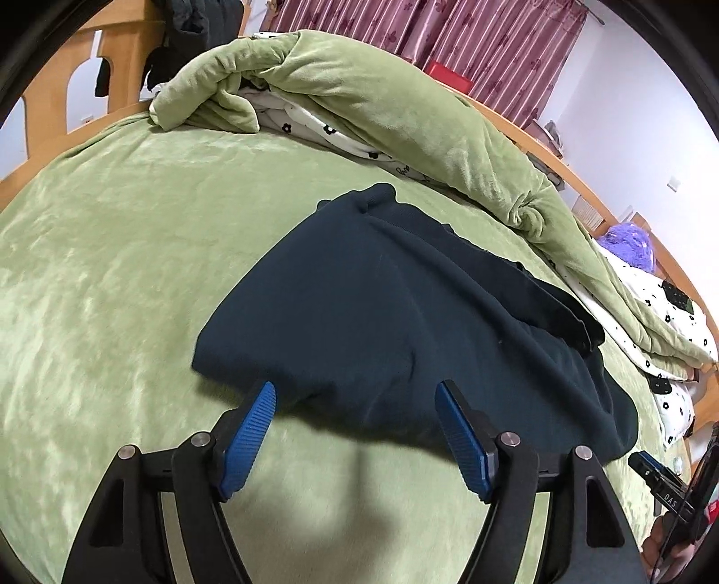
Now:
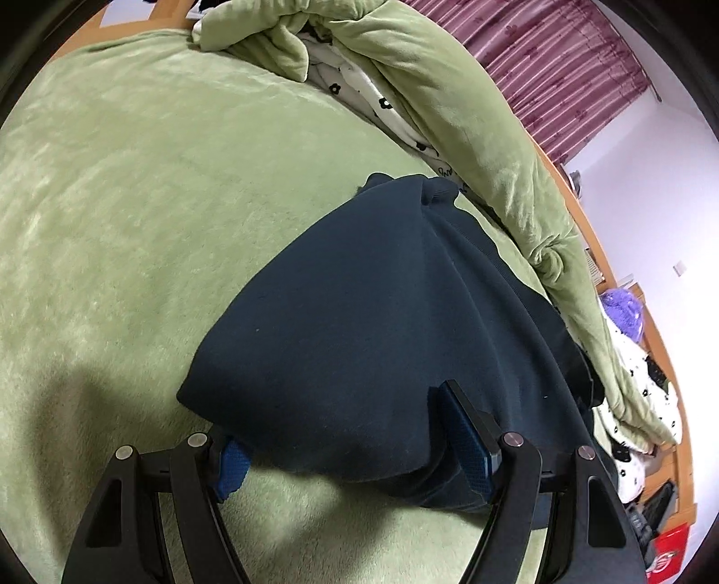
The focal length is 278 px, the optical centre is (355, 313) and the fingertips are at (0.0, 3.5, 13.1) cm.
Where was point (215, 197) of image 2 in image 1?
[204, 258]
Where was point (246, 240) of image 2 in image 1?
[230, 282]
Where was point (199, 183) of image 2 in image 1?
[191, 252]
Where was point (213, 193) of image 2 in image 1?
[203, 256]
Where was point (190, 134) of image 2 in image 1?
[175, 217]
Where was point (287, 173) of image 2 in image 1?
[251, 225]
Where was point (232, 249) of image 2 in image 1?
[222, 289]
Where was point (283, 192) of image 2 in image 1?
[250, 241]
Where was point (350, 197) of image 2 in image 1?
[294, 227]
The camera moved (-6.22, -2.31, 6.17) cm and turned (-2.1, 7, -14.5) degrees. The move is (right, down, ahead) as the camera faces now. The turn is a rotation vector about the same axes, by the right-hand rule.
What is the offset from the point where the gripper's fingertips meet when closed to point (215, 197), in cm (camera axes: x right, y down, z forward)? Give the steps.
Match in image 1: (204, 258)
Lens distortion: too large to triangulate
Estimated depth ≈ 14.8 cm
Right of the camera ≈ -8.9 cm
Down from the camera ≈ -7.3 cm
From the fingertips = (right, down, depth) - fingertips = (-8.9, -7.3, 14.8) - (0.0, 3.5, 13.1) = (-8.9, -10.8, 1.7) cm
Between the fingers? no
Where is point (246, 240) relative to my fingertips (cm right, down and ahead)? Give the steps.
Match in image 1: (230, 282)
Lens distortion: too large to triangulate
Estimated depth ≈ 14.8 cm
Right of the camera ≈ -6.3 cm
Down from the camera ≈ -4.2 cm
From the fingertips = (right, down, depth) - fingertips = (-6.3, -4.2, 14.8) - (0.0, 3.5, 13.1) = (-6.3, -7.7, 1.7) cm
Between the fingers? no
